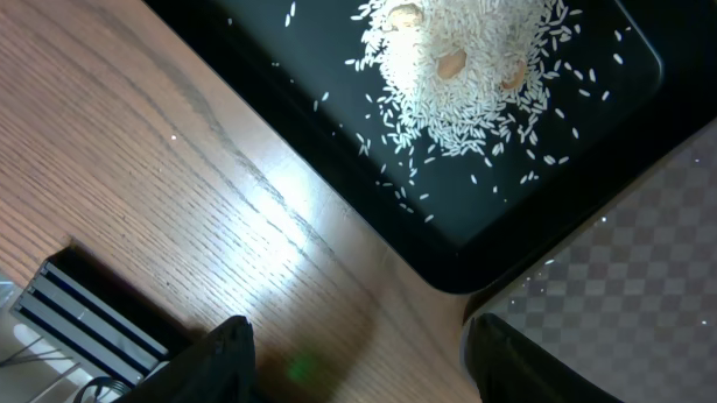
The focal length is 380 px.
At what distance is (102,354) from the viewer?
28.3 centimetres

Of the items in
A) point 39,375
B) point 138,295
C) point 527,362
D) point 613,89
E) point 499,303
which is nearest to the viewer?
point 527,362

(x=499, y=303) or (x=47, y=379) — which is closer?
(x=499, y=303)

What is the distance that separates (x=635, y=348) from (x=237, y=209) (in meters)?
0.30

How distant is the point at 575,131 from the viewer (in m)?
0.22

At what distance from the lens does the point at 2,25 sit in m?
0.23

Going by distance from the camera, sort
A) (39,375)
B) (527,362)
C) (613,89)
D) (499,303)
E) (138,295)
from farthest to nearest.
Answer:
1. (39,375)
2. (138,295)
3. (499,303)
4. (613,89)
5. (527,362)

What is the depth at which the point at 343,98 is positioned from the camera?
8.89 inches

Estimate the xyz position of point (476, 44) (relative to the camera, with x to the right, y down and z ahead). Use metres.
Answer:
(0.066, -0.088, 0.210)

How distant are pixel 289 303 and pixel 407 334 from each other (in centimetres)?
9.0

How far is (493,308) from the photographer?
263mm

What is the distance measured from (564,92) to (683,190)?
9.9cm

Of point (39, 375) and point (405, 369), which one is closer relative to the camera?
point (405, 369)

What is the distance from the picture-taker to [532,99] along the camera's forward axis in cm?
21.8

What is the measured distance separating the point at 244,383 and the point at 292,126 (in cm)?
16.5

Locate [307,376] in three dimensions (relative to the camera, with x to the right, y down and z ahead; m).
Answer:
(-0.040, 0.138, 0.298)

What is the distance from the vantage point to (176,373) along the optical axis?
2.57 inches

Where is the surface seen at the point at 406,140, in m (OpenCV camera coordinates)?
(0.029, -0.037, 0.231)

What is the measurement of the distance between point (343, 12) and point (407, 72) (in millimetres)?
49

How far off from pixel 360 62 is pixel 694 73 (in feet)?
0.58

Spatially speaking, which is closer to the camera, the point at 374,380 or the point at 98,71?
the point at 98,71

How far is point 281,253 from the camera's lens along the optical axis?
26.5 cm

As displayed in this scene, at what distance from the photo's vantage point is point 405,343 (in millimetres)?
281
